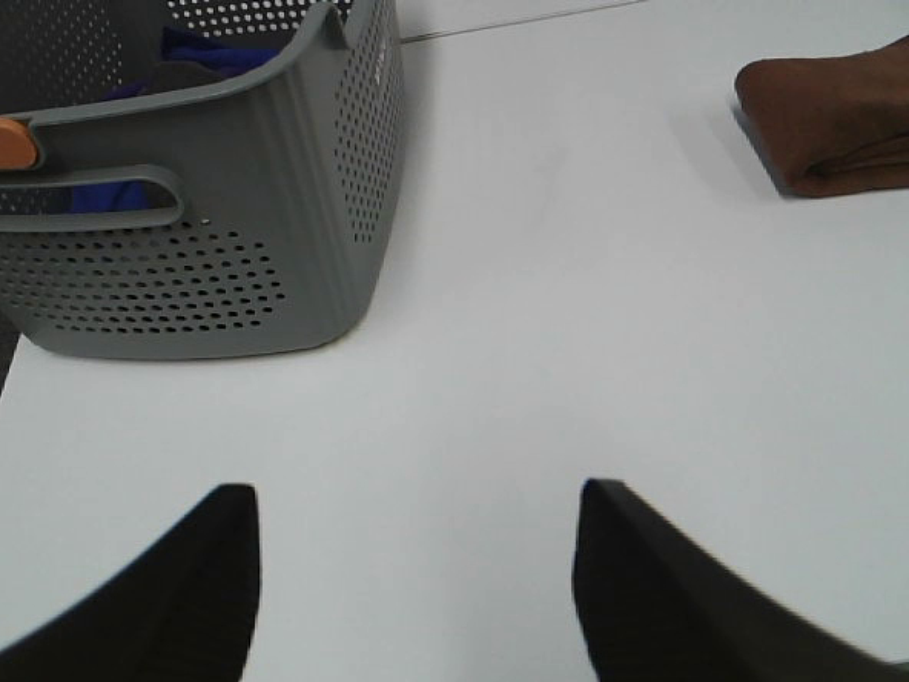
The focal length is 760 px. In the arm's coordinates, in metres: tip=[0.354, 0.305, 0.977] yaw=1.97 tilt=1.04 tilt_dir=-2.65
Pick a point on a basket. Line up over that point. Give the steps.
Basket: at (188, 229)
Spot straight below the gripper: below the image
Error right in the image ≈ -0.132 m
Error up in the image ≈ 0.228 m
Image right, in the arm's axes = (cos(yaw), sin(yaw)) = (cos(1.97), sin(1.97)) = (-0.389, 0.921)
Image up, in the arm's axes = (-sin(yaw), cos(yaw)) = (-0.921, -0.389)
Move = error right · image right + error up · image up = -0.132 · (-0.389, 0.921) + 0.228 · (-0.921, -0.389) = (-0.159, -0.210) m
Goal = tip + move = (0.354, 0.305) + (-0.159, -0.210) = (0.195, 0.095) m
Distance to move = √((-0.159)² + (-0.210)²) = 0.263 m
Lined up before moving (within 0.02 m)? 0.263 ≥ 0.02, so no
